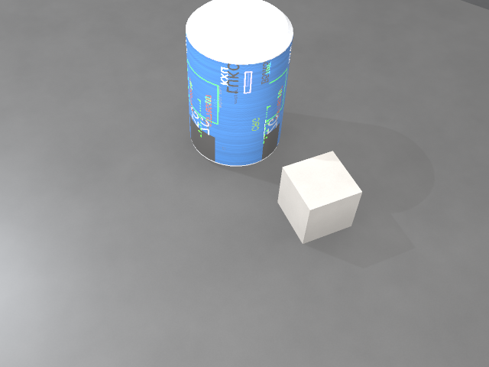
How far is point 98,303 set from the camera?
1.246ft

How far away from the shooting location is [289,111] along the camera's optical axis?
50.2cm

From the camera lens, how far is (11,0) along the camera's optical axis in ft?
1.926

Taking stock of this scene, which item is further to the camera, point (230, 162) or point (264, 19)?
point (230, 162)

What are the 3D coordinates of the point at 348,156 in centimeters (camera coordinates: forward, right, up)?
(47.2, 8.4, 2.2)

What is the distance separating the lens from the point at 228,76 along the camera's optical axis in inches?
15.12

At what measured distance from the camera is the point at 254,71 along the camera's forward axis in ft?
1.253

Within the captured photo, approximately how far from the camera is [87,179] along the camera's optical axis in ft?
1.461

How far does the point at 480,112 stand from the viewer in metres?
0.511

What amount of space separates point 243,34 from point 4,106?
0.230 meters

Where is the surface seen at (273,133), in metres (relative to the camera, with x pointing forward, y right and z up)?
(0.445, 0.022, 0.038)

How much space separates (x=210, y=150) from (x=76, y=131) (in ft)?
0.381

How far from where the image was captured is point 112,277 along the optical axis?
392mm

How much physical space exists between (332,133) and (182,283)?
0.610ft

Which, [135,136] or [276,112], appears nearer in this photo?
[276,112]

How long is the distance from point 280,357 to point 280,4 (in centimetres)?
37.9

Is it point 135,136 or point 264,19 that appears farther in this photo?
point 135,136
